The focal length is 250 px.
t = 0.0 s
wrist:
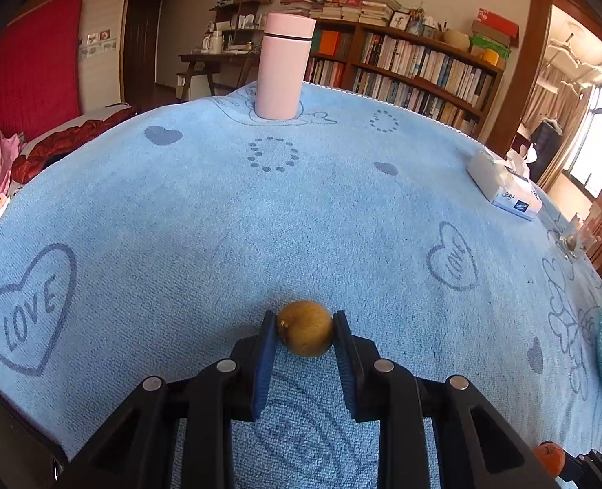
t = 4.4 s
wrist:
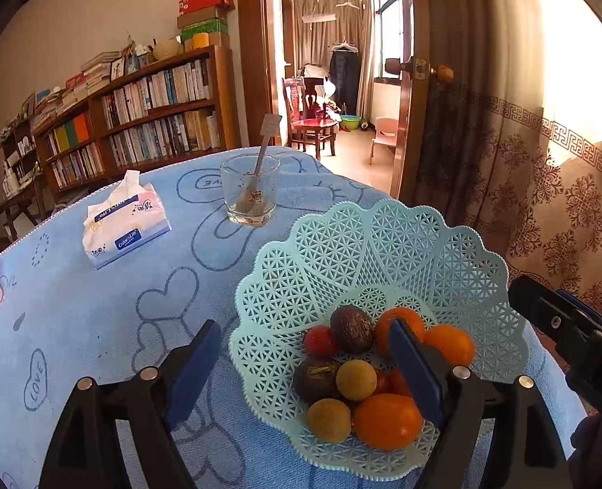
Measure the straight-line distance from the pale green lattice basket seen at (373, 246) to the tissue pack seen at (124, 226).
294 mm.
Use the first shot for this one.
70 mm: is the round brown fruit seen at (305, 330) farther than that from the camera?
Yep.
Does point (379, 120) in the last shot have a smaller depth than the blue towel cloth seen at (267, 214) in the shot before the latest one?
Nope.
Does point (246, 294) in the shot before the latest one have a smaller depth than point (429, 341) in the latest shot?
Yep.
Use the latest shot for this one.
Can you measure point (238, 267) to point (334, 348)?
135 mm.
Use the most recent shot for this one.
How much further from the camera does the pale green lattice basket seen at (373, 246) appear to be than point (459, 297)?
43 mm.
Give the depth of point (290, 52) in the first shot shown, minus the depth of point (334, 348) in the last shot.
83 mm.
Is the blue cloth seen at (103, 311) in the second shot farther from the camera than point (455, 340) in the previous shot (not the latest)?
Yep.
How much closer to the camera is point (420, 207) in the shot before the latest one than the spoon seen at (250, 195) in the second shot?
65 mm.
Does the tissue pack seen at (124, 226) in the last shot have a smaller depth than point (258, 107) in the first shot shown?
Yep.
